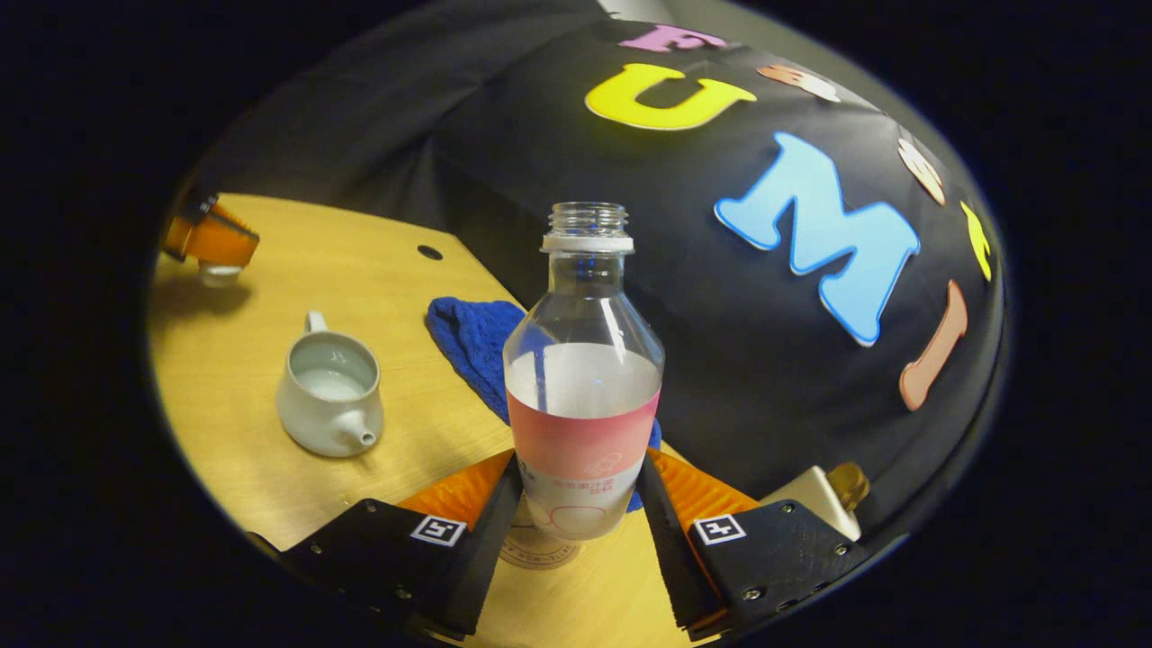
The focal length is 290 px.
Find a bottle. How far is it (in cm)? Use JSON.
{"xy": [581, 347], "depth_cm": 8.8}
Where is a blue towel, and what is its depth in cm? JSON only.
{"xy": [470, 325], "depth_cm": 33.1}
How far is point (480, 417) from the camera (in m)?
0.268
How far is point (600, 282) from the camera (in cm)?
9.0
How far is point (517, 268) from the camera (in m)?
0.577
